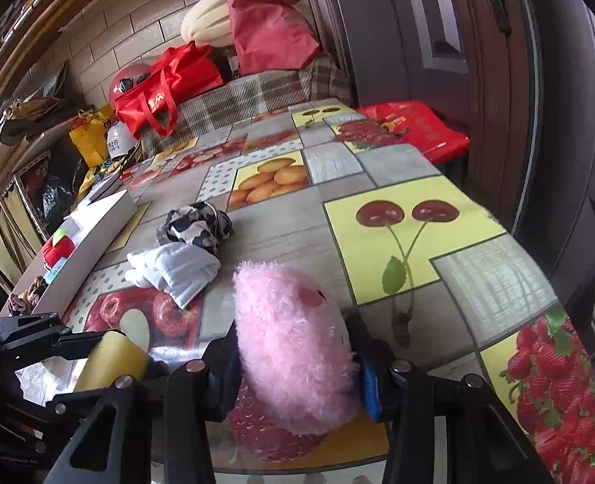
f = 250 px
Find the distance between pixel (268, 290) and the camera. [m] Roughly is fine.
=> around 0.09 meters
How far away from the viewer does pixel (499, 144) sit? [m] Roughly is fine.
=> around 0.33 meters
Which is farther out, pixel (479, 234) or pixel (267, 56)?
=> pixel (267, 56)
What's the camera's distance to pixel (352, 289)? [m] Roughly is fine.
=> around 0.15 meters
